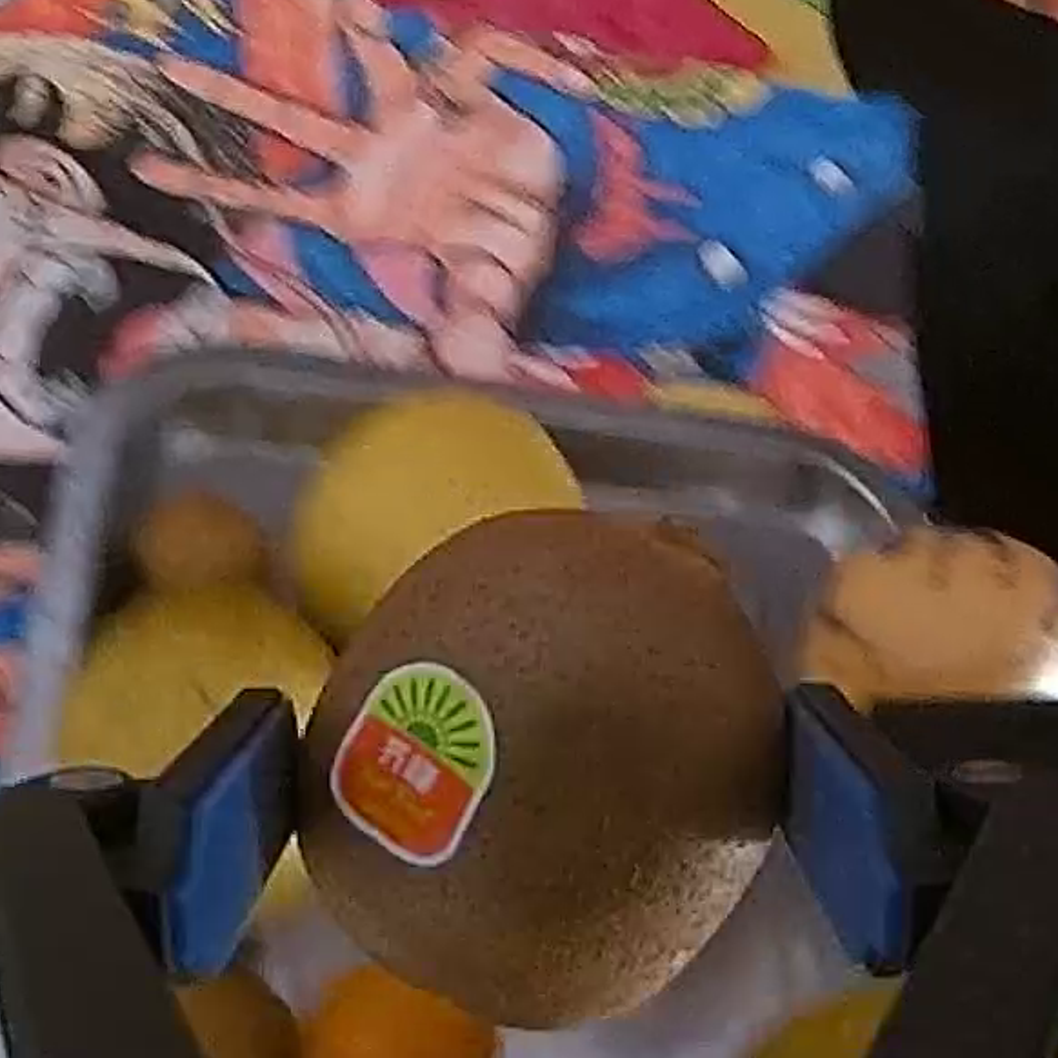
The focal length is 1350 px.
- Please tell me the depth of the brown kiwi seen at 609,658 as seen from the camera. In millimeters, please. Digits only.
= 136
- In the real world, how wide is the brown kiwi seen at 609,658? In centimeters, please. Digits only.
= 5.1
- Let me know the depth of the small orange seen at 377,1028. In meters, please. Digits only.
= 0.199
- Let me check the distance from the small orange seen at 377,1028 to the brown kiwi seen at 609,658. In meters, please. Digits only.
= 0.103
